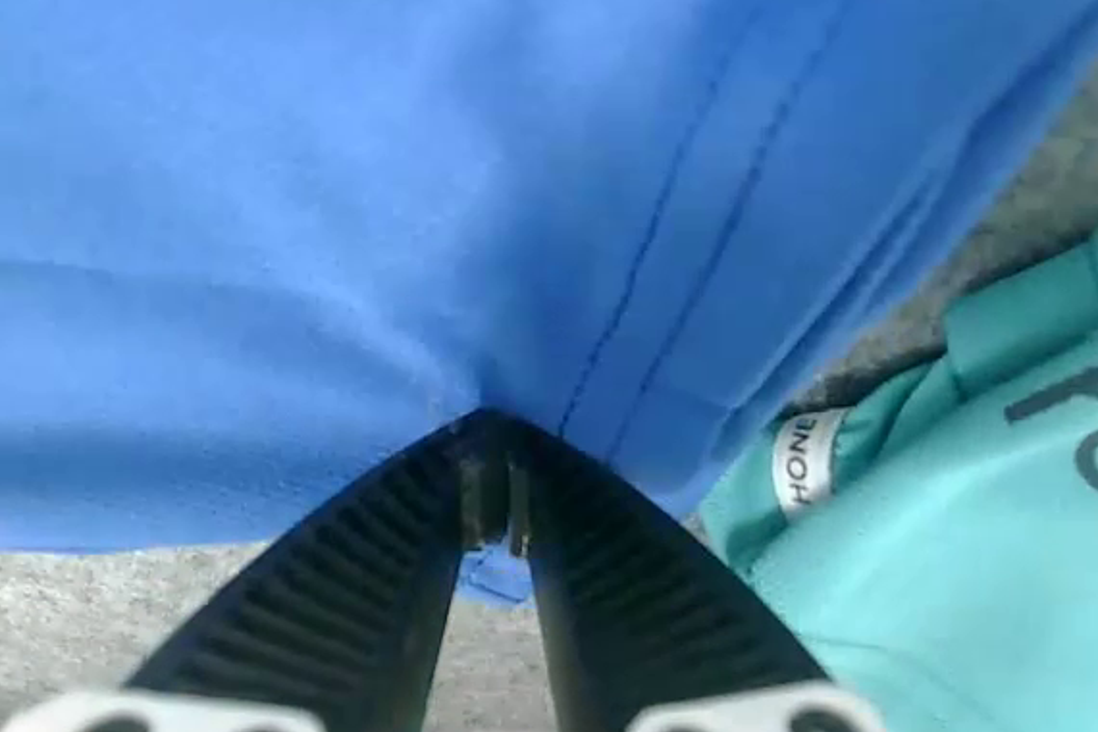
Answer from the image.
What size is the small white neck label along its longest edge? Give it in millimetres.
15

